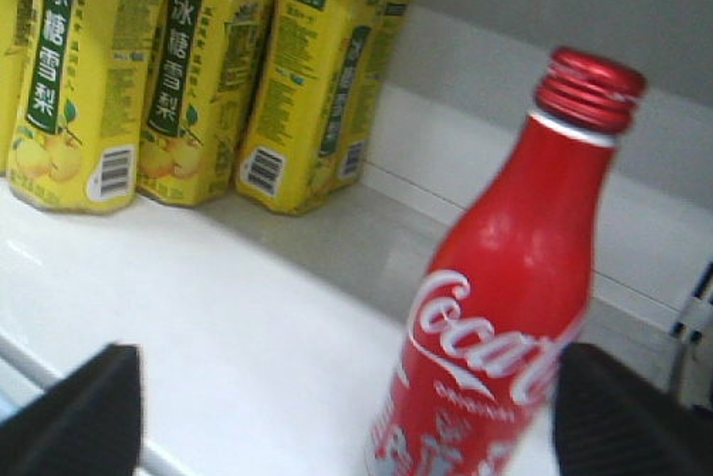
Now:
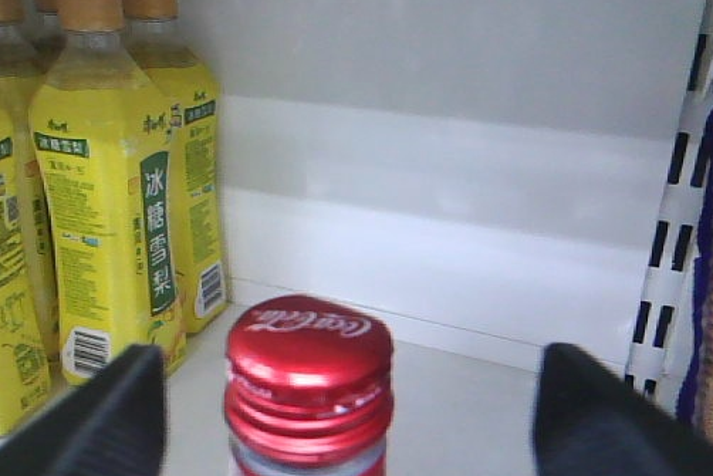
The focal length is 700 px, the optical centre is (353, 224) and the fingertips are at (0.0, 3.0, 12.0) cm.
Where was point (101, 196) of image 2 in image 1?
[319, 45]
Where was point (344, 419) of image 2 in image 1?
[614, 104]
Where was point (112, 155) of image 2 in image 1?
[340, 14]
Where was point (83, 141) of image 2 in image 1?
out of view
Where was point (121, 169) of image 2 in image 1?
[341, 28]
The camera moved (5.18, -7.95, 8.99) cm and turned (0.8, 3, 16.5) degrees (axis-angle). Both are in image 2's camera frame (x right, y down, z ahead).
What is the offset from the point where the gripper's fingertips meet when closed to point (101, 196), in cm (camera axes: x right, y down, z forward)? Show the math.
Same point in image 1: (319, 45)
Lens distortion: small
With the camera's turn undone = (319, 45) rotated by (-0.8, -3, -16.5) degrees = (235, 77)
Parallax in x = 235 - 101 = 134 px
Pixels from centre = 235 - 353 = -118 px
Depth = (focal length × move right - pixels from centre × move ahead) / parallax = (700 × 5.18 - (-118) × 8.99) / 134 = (3626 - (-1060.82)) / 134 = 4686.82 / 134 = 35.0 cm
Right of the camera = (x - centre x) × depth / focal length = (101 - 353) × 35.0 / 700 = -12.6 cm
Down from the camera = (y - centre y) × depth / focal length = (196 - 224) × 35.0 / 700 = -1.4 cm
Offset = (right, down, depth) - fingertips = (-12.6, -1.4, 35.0) - (0.0, 3.0, 12.0) = (-12.6, -4.4, 23.0) cm
Between the fingers? no
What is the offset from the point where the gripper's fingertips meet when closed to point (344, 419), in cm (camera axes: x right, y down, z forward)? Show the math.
Same point in image 1: (614, 104)
Lens distortion: small
With the camera's turn undone = (614, 104) rotated by (-0.8, -3, -16.5) degrees = (531, 53)
Parallax in y = 53 - 419 = -366 px
Pixels from centre = 53 - 224 = -171 px
Depth = (focal length × move down - pixels from centre × move ahead) / parallax = (700 × (-7.95) - (-171) × 8.99) / (-366) = (-5565 - (-1537.29)) / (-366) = -4027.71 / (-366) = 11.0 cm
Right of the camera = (x - centre x) × depth / focal length = (344 - 353) × 11.0 / 700 = -0.1 cm
Down from the camera = (y - centre y) × depth / focal length = (419 - 224) × 11.0 / 700 = 3.1 cm
Offset = (right, down, depth) - fingertips = (-0.1, 3.1, 11.0) - (0.0, 3.0, 12.0) = (-0.1, 0.1, -1.0) cm
Between the fingers? yes
